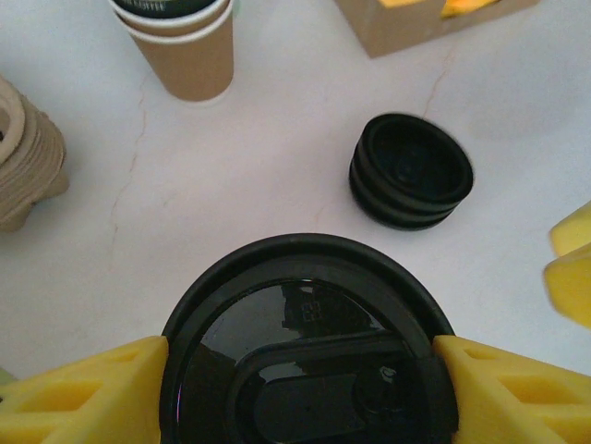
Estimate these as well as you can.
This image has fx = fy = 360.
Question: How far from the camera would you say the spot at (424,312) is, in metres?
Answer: 0.098

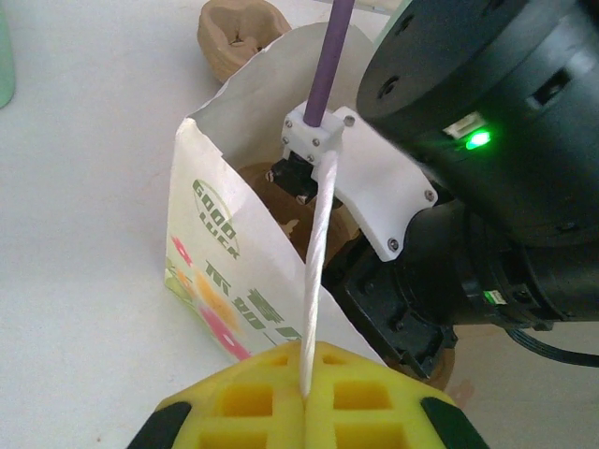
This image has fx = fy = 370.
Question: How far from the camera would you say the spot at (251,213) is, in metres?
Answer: 0.138

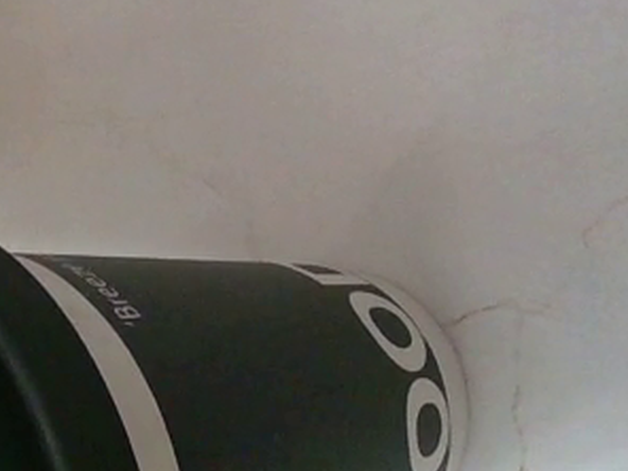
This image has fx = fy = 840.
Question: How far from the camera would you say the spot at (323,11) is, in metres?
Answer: 0.197

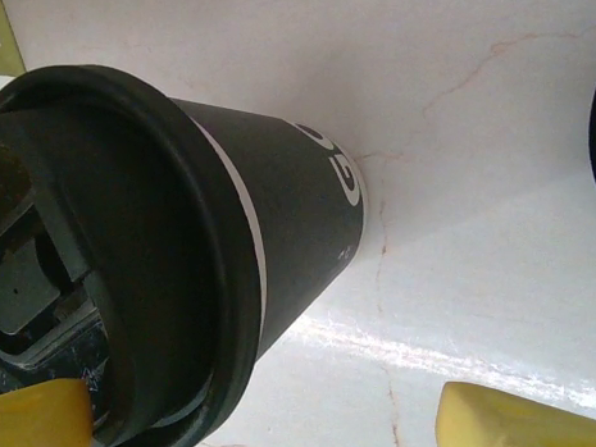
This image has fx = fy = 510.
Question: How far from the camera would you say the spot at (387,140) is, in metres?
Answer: 0.181

